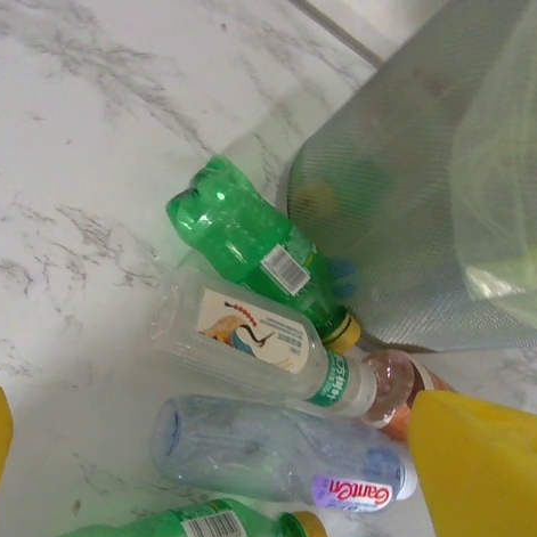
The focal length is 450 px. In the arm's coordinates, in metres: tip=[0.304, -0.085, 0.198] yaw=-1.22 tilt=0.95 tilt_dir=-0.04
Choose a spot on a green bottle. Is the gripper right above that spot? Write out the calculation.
Green bottle: pixel (222, 217)
Where the gripper would land: (55, 417)
Offset right in the picture: about 0.076 m
Offset up in the picture: about 0.119 m
Picture right, in the arm's axes = (cos(yaw), sin(yaw)) = (cos(-1.22), sin(-1.22)) = (0.344, -0.939)
Picture up, in the arm's axes = (-sin(yaw), cos(yaw)) = (0.939, 0.344)
Move = offset right * picture right + offset up * picture up = 0.076 * (0.344, -0.939) + 0.119 * (0.939, 0.344) = (0.138, -0.030) m
Goal = tip + move = (0.304, -0.085) + (0.138, -0.030) = (0.442, -0.115) m
Distance to move = sqrt(0.138^2 + (-0.030)^2) = 0.141 m
Lined up (within 0.02 m)? 0.141 >= 0.02, so no
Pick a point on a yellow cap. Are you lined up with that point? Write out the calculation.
Yellow cap: pixel (347, 335)
Where the gripper would land: (55, 417)
Offset right in the picture: about 0.183 m
Offset up in the picture: about 0.059 m
Picture right, in the arm's axes = (cos(yaw), sin(yaw)) = (cos(-1.22), sin(-1.22)) = (0.344, -0.939)
Picture up, in the arm's axes = (-sin(yaw), cos(yaw)) = (0.939, 0.344)
Move = offset right * picture right + offset up * picture up = 0.183 * (0.344, -0.939) + 0.059 * (0.939, 0.344) = (0.118, -0.152) m
Goal = tip + move = (0.304, -0.085) + (0.118, -0.152) = (0.422, -0.237) m
Distance to move = sqrt(0.118^2 + (-0.152)^2) = 0.192 m
Lined up (within 0.02 m)? 0.192 >= 0.02, so no
